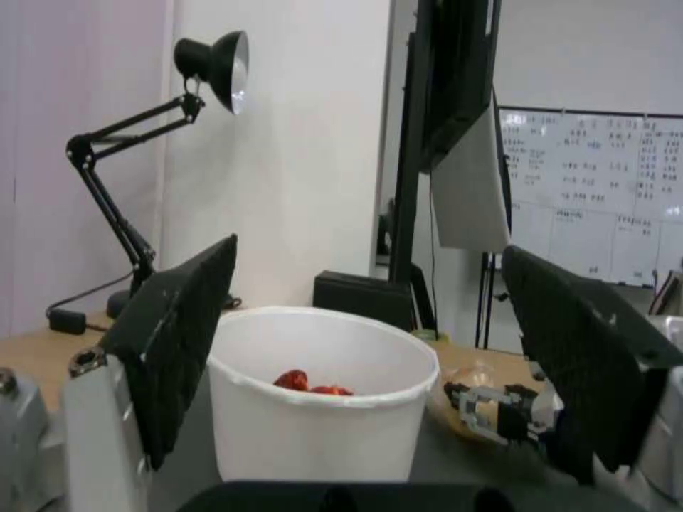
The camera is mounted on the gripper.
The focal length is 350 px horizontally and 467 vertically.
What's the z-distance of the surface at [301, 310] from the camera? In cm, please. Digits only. 44.9
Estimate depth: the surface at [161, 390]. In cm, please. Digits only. 7.9
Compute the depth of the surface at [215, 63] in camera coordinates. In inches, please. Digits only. 26.2
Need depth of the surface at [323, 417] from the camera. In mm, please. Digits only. 236
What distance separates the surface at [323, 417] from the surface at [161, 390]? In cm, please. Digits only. 17.1
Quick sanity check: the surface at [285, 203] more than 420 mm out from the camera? Yes.
